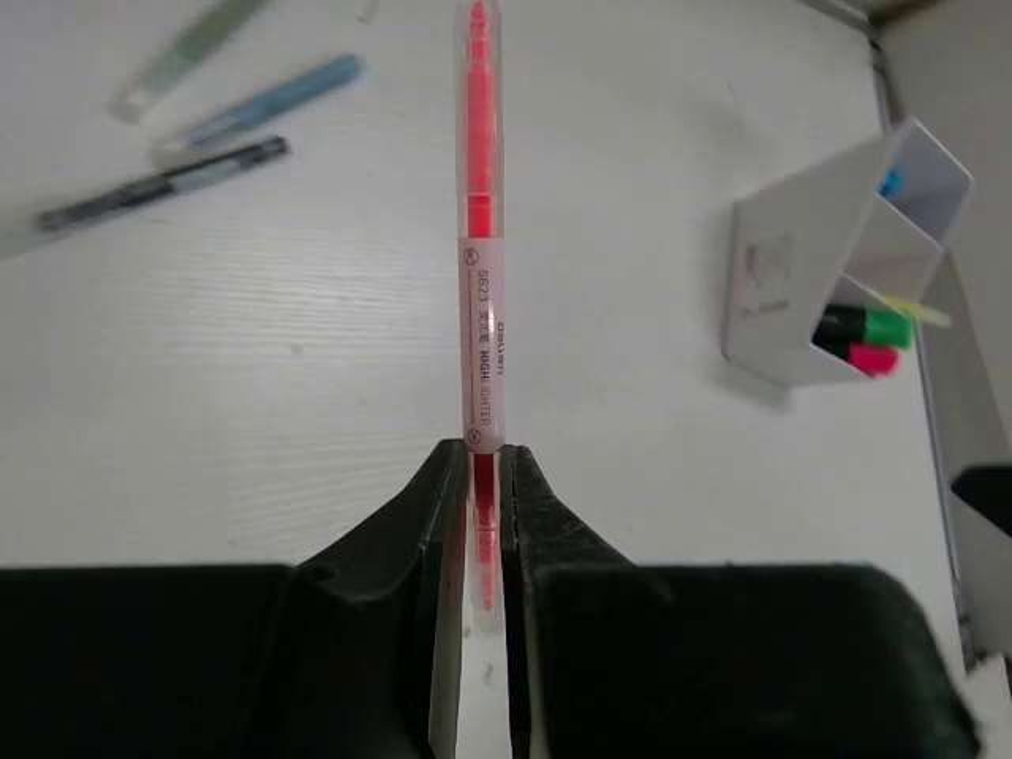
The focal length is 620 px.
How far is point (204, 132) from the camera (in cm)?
28.5
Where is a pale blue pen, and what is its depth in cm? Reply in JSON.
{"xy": [293, 94], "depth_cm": 30.6}
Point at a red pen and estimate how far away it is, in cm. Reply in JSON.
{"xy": [479, 95], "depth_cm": 11.9}
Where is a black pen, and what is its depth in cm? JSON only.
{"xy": [215, 169], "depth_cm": 28.3}
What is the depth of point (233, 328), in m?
0.284
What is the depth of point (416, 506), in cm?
10.0
